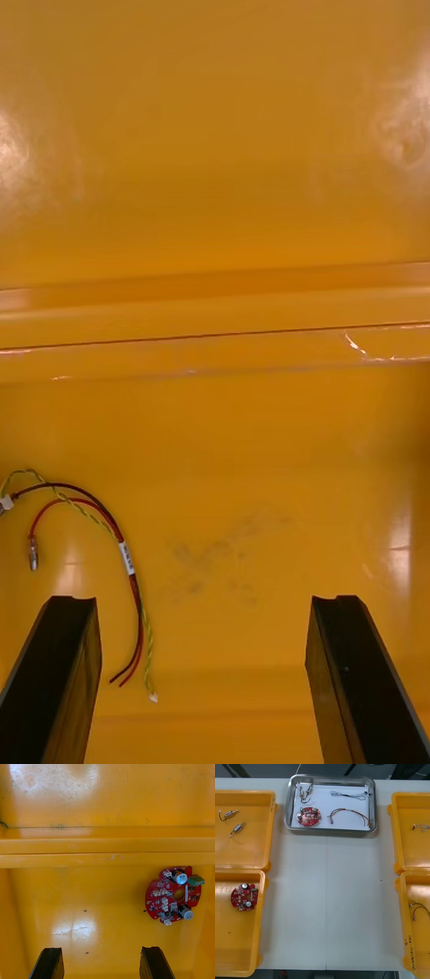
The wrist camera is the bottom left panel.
The camera's distance to the round red circuit board seen at (175, 894) comes out to 26.8cm.
The point at (33, 959) is at a depth of 30.8cm.
The point at (61, 802) lies at roughly 22.3cm from the camera.
From the viewpoint of this photo, the point at (86, 944) is 30.1cm away.
From where the picture was taken, the point at (185, 935) is about 30.3cm away.
The distance from the point at (181, 897) to the round red circuit board seen at (175, 894) is 1.2cm.
In this image, the depth of the point at (181, 897) is roughly 27.1cm.
The 3D distance between the point at (194, 877) and the point at (33, 959) comes to 30.2cm.
